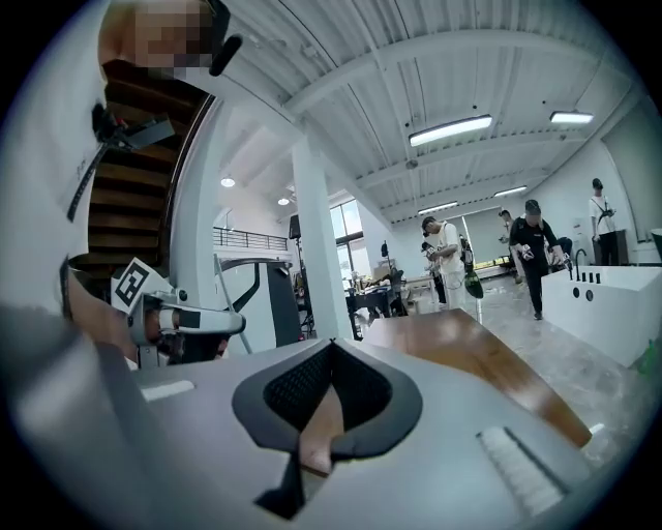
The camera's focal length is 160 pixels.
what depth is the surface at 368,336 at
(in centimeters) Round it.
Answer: About 79 centimeters
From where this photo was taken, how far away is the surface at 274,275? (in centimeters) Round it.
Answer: About 133 centimeters
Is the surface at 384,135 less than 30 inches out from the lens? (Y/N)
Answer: N
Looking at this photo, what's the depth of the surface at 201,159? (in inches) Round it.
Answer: About 29 inches
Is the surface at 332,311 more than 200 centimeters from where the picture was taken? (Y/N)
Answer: N
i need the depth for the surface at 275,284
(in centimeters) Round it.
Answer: About 132 centimeters
